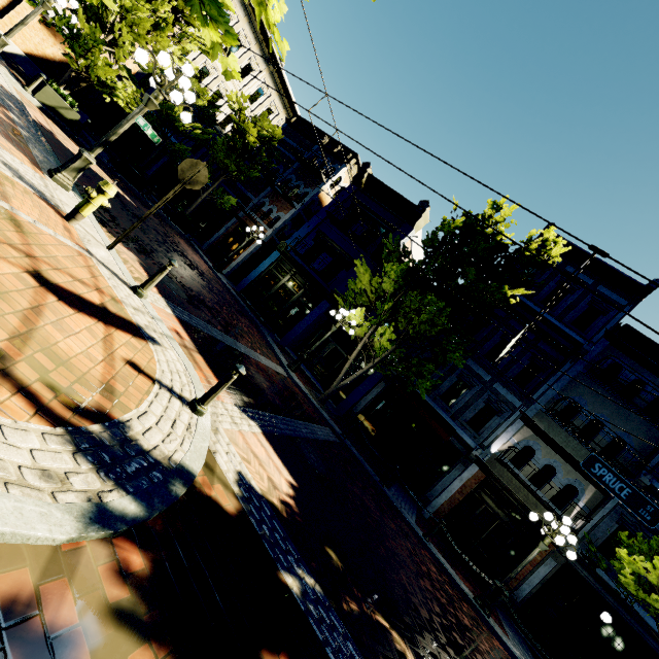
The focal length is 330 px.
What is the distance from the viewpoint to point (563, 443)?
1401 cm

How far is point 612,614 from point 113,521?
17.4 metres

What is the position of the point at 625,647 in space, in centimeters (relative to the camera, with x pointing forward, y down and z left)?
(1141, 1100, -1025)

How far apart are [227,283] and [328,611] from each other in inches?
672

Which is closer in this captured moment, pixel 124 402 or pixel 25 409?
pixel 25 409

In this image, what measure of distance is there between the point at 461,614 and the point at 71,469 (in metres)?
9.56

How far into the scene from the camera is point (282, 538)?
4000 millimetres

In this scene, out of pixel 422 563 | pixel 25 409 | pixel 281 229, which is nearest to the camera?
pixel 25 409

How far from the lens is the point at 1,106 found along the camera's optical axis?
307 inches

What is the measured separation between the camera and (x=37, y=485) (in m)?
2.07

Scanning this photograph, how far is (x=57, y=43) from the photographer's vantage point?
55.2 ft

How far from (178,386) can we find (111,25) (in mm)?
16263

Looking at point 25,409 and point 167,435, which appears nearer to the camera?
point 25,409

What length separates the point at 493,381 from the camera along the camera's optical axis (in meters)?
15.3

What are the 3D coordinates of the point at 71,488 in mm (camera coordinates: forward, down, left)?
(2242, 1083, 1755)

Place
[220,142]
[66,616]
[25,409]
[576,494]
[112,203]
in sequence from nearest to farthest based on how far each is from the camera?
[66,616] < [25,409] < [112,203] < [576,494] < [220,142]

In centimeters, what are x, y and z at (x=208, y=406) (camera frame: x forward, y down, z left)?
(495, 115, 182)

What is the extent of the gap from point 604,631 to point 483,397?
8.75m

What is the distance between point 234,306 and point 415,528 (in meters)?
11.4

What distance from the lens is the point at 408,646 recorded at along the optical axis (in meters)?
4.57

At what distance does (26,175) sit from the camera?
18.5 ft

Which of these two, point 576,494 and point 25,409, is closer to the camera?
point 25,409

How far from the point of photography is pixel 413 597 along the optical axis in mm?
6125
